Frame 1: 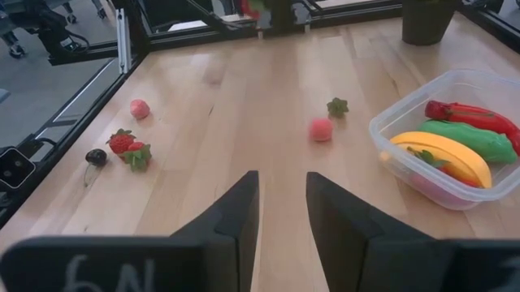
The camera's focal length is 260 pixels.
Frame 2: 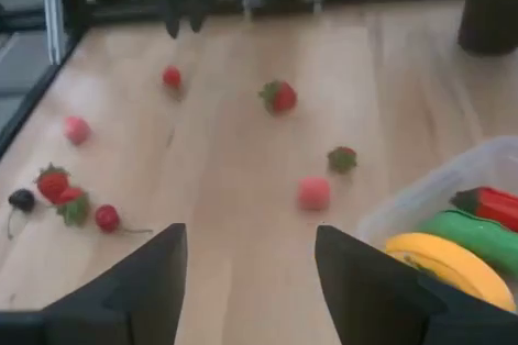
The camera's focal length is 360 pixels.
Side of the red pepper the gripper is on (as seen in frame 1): left
